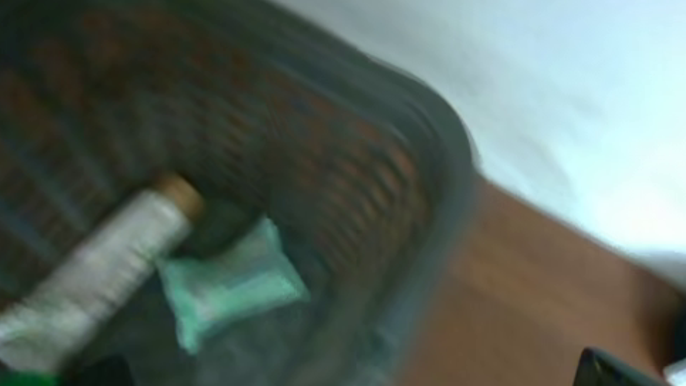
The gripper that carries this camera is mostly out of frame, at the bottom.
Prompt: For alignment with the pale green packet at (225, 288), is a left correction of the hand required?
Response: yes

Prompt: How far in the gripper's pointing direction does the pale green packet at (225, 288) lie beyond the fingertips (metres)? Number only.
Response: 0.290

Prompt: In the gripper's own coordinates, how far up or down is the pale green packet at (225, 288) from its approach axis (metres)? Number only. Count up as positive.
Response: -0.184

